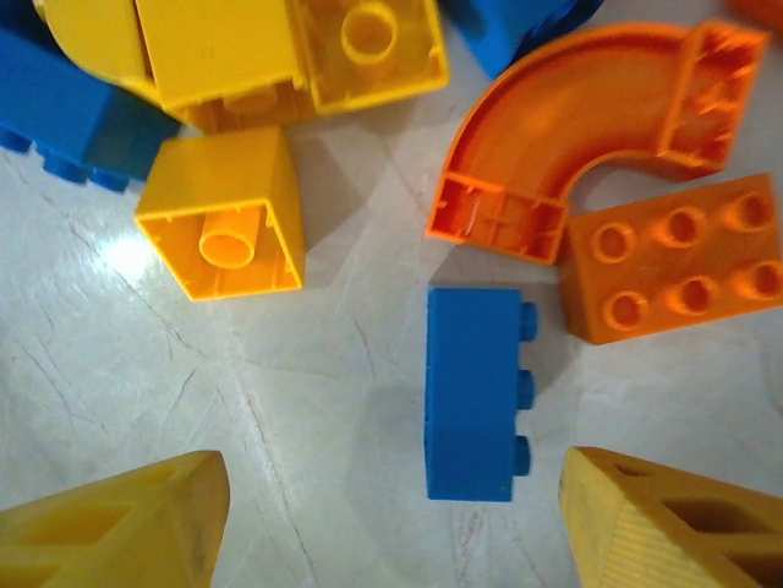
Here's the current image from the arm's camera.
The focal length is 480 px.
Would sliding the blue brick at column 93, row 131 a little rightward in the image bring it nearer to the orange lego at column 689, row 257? Yes
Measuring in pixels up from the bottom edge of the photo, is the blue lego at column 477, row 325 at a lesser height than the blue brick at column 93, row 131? Yes
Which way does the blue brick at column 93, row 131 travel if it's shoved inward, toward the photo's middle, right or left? Right
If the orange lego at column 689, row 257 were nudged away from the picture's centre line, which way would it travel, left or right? Right
